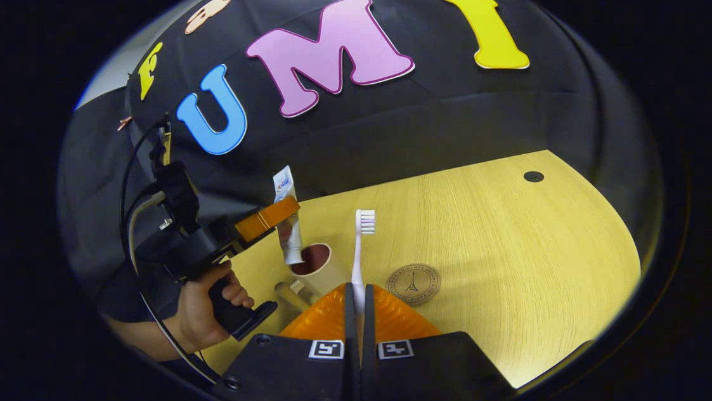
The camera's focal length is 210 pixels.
| point (x=381, y=204) depth | 53.9 centimeters. |
| spatial distance point (x=381, y=204) to point (x=361, y=133) | 22.2 centimeters. |
| point (x=503, y=158) vs point (x=364, y=259) farther | Point (x=503, y=158). |
| point (x=494, y=144) z-depth | 45.5 centimeters. |
| distance between point (x=503, y=158) and point (x=364, y=259) | 50.7 centimeters. |
| point (x=361, y=133) camera depth | 51.7 centimeters. |
| point (x=386, y=118) range from camera | 47.5 centimeters. |
| point (x=414, y=139) z-depth | 50.6 centimeters. |
